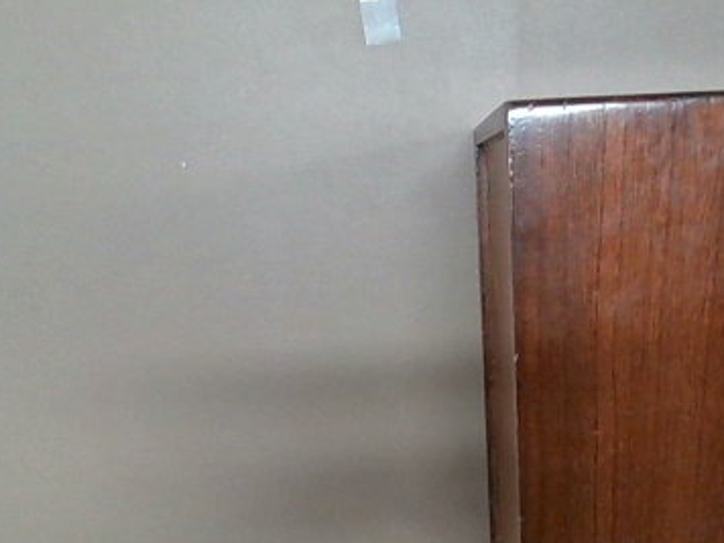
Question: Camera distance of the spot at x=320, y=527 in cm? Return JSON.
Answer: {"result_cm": 58.7}

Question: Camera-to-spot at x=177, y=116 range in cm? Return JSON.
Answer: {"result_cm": 56.1}

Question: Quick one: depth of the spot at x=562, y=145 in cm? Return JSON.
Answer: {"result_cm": 34.2}

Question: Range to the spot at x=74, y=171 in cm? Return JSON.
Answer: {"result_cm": 56.9}

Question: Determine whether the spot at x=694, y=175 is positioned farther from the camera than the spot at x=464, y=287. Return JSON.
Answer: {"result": false}

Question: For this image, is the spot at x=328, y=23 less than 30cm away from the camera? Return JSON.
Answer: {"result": false}

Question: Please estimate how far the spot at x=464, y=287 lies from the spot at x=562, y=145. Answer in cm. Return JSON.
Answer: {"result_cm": 22.9}

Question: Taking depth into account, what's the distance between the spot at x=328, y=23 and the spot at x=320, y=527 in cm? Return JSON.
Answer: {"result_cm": 36.2}

